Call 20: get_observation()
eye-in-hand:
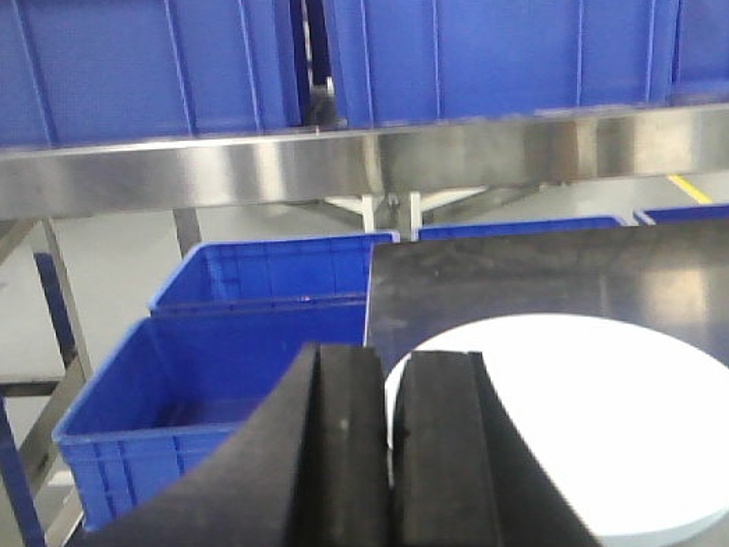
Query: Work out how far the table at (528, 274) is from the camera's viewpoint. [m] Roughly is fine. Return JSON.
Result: {"estimate_m": 0.55}
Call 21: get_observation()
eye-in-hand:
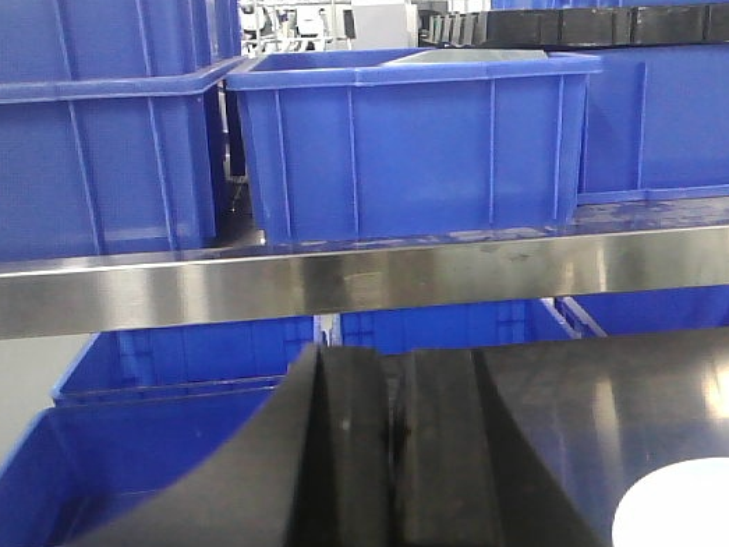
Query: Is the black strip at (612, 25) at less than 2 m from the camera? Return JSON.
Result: {"estimate": true}
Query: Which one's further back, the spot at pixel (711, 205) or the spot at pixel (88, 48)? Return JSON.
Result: {"estimate": "spot at pixel (711, 205)"}
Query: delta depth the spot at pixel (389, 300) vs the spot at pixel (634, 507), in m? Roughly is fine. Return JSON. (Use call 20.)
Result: {"estimate_m": 0.23}
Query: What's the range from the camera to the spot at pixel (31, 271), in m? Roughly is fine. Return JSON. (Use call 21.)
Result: {"estimate_m": 0.61}
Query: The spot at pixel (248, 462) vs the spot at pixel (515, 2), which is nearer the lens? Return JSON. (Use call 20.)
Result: {"estimate": "spot at pixel (248, 462)"}
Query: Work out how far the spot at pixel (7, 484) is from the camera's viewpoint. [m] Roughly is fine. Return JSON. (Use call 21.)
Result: {"estimate_m": 0.95}
